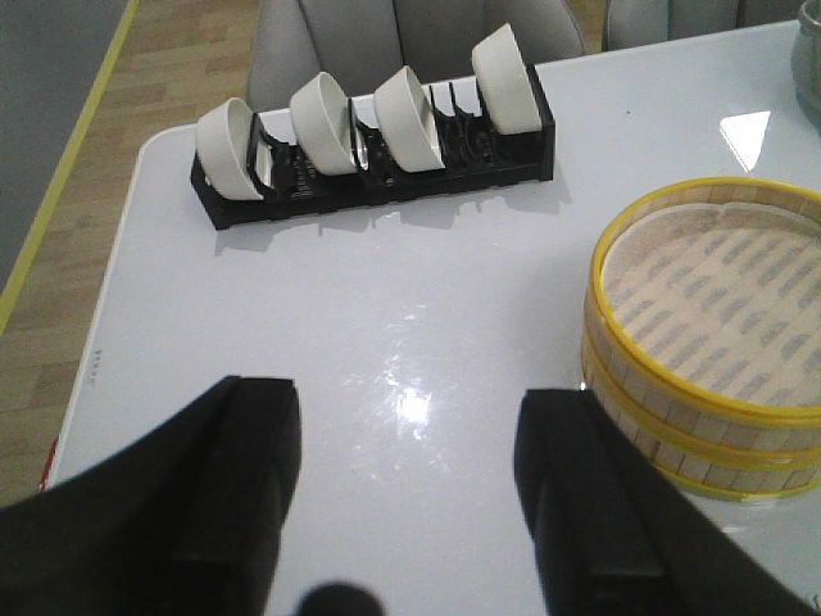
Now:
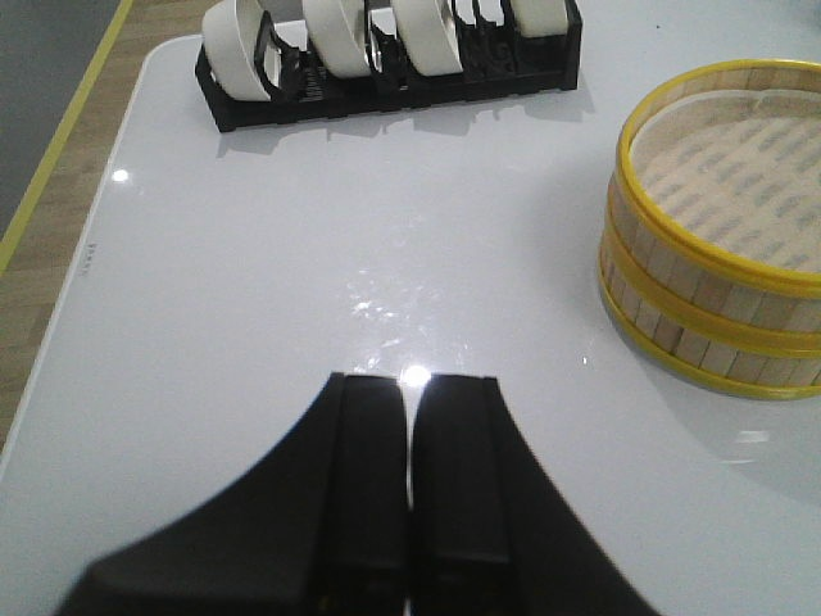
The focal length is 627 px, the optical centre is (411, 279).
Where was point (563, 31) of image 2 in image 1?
[537, 129]
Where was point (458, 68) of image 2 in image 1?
[439, 165]
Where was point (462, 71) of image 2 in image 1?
[443, 167]
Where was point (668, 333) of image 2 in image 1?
[647, 443]
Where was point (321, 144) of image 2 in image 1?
[313, 239]
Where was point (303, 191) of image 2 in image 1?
[298, 290]
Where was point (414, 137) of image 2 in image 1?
[402, 231]
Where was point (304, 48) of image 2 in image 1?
[294, 143]
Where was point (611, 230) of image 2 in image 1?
[589, 343]
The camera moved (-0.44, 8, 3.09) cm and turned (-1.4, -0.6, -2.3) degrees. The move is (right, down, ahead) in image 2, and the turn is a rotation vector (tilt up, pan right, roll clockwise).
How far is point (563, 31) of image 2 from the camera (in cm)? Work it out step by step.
Same point in image 1: (537, 129)
Lens distortion: small
Corrected for the turn = (537, 129) rotated by (1.4, 0.6, 2.3) degrees = (551, 118)
Disparity in y = 118 - 31 = 87 px
Pixels from centre = 118 - 279 = -161 px
Depth = (focal length * move down - pixels from centre * move ahead) / disparity = (627 * 8 - (-161) * 3.09) / 87 = (5016 - (-497.49)) / 87 = 5513.49 / 87 = 63.4 cm
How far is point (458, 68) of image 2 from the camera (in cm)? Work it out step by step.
Same point in image 1: (439, 165)
Lens distortion: small
Corrected for the turn = (439, 165) rotated by (1.4, 0.6, 2.3) degrees = (451, 150)
Disparity in y = 150 - 68 = 82 px
Pixels from centre = 150 - 279 = -129 px
Depth = (focal length * move down - pixels from centre * move ahead) / disparity = (627 * 8 - (-129) * 3.09) / 82 = (5016 - (-398.61)) / 82 = 5414.61 / 82 = 66.0 cm
